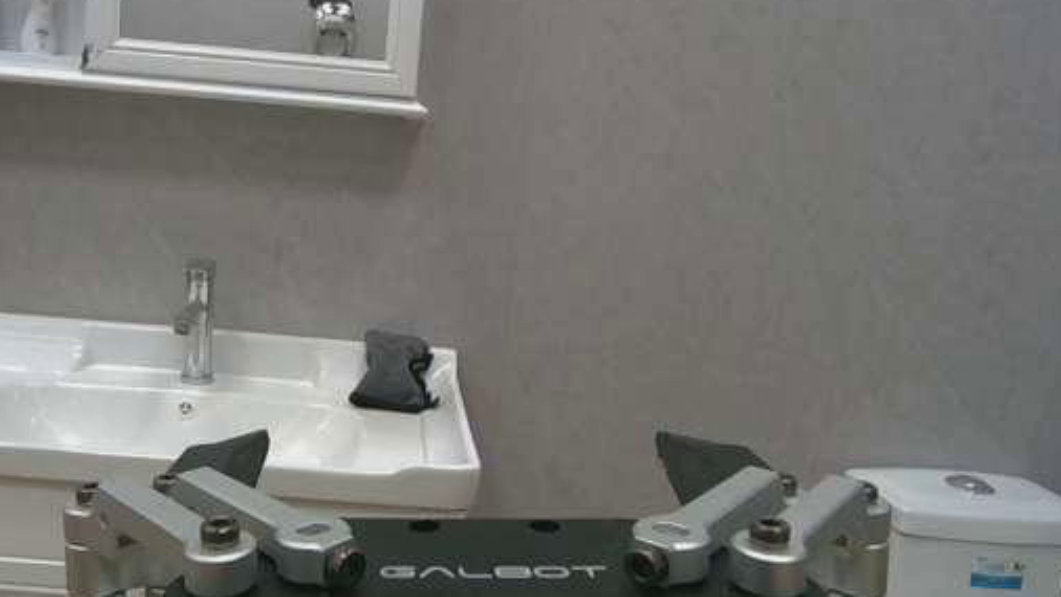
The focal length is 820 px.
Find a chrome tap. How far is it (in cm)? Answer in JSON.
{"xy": [193, 321], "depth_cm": 122.5}
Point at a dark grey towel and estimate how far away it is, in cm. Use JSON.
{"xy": [399, 359], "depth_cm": 123.4}
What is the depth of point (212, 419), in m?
1.20
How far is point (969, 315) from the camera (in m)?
1.34
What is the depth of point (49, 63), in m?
1.16
